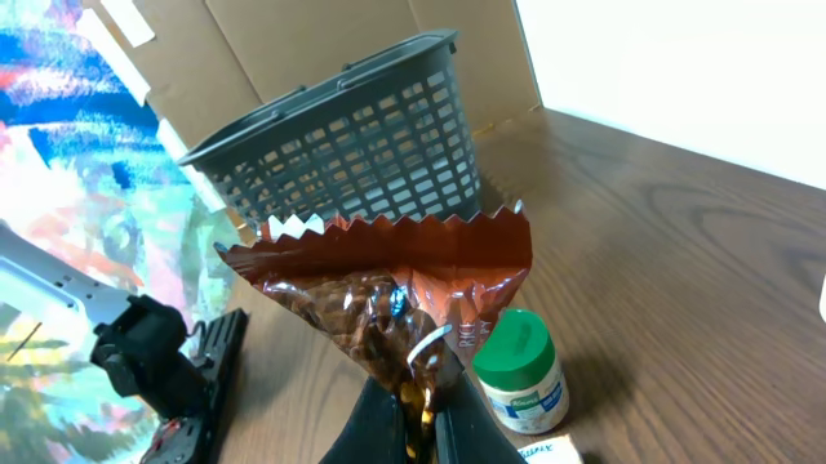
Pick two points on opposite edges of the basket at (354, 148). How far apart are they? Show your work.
True size ≈ 37.5 cm
Opposite edges: (193, 164), (466, 122)
Size in the image = √((466 - 193)² + (164 - 122)²) = 276 px
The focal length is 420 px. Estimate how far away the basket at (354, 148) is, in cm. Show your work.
Distance = focal length · true size / size in the image = 420 · 37.5 / 276 = 57.1 cm
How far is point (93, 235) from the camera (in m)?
0.962
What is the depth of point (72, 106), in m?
0.848
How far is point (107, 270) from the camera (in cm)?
99.8
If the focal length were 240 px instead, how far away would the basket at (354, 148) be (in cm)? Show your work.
Distance = focal length · true size / size in the image = 240 · 37.5 / 276 = 32.6 cm
